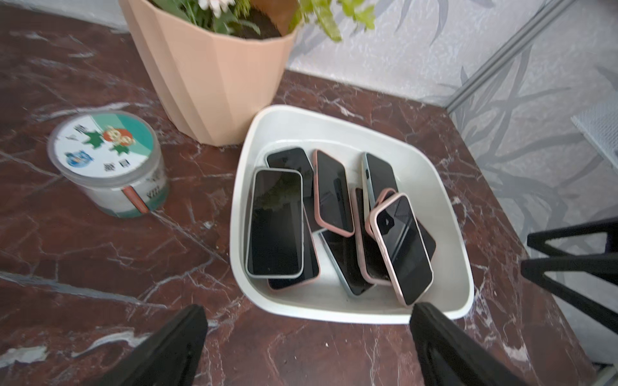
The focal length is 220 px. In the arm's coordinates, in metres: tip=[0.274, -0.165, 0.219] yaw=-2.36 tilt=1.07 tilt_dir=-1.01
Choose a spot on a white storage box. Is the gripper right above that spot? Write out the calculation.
White storage box: at (284, 126)
Spot straight below the gripper: (242, 327)
Gap right in the picture ~ 0.020 m
Gap up in the picture ~ 0.274 m
Picture right, in the arm's axes = (cos(yaw), sin(yaw)) = (cos(-2.36), sin(-2.36)) = (-0.710, -0.704)
Picture up, in the arm's axes = (-sin(yaw), cos(yaw)) = (0.704, -0.710)
Move = gap right * picture right + gap up * picture up = 0.020 * (-0.710, -0.704) + 0.274 * (0.704, -0.710) = (0.179, -0.209) m
Goal = tip + move = (0.274, -0.165) + (0.179, -0.209) = (0.453, -0.374) m
Length of the move = sqrt(0.179**2 + (-0.209)**2) = 0.275 m
Lined up (within 0.02 m)? 0.275 >= 0.02, so no
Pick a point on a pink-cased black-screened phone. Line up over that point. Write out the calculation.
Pink-cased black-screened phone: at (333, 206)
Spot straight below the gripper: (242, 327)
Gap right in the picture ~ 0.110 m
Gap up in the picture ~ 0.152 m
Picture right, in the arm's axes = (cos(yaw), sin(yaw)) = (cos(-2.36), sin(-2.36)) = (-0.710, -0.704)
Picture up, in the arm's axes = (-sin(yaw), cos(yaw)) = (0.704, -0.710)
Move = gap right * picture right + gap up * picture up = 0.110 * (-0.710, -0.704) + 0.152 * (0.704, -0.710) = (0.029, -0.185) m
Goal = tip + move = (0.274, -0.165) + (0.029, -0.185) = (0.303, -0.350) m
Length of the move = sqrt(0.029**2 + (-0.185)**2) = 0.187 m
Already lined up (within 0.02 m)? 0.187 >= 0.02, so no
